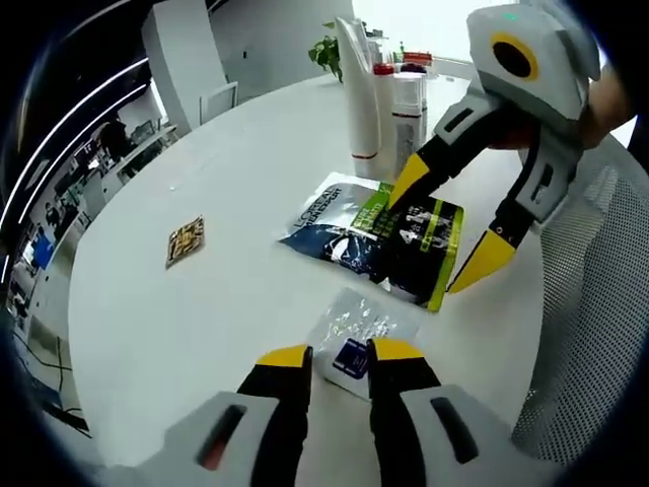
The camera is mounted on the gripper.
- what is the distance from camera to the spot at 186,234 minus the distance to the spot at 261,263
- Depth difference is 0.048 m.
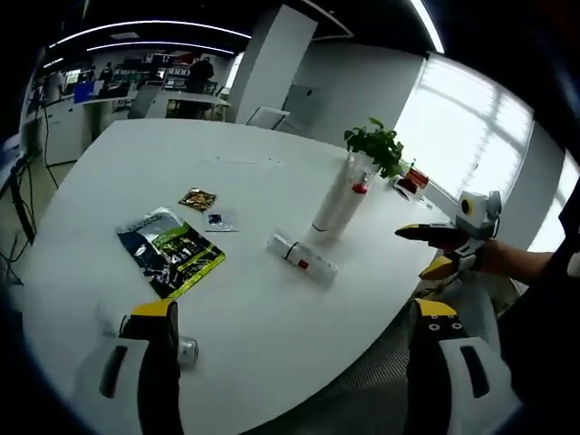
- what is the distance from camera to the spot at 382,116 minus the distance to the spot at 410,255
- Depth difference is 1.732 m.
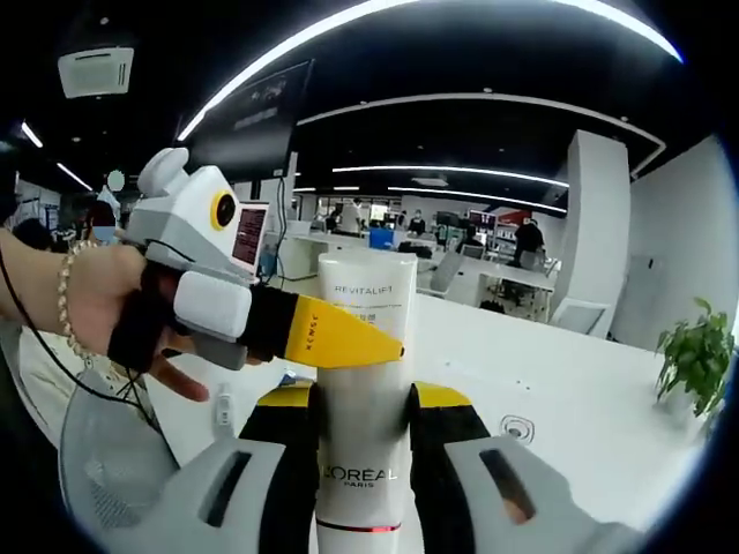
- what is the distance from camera to the spot at 512,302 minus the distance to the spot at 450,94
- Depth difference is 1.383 m.
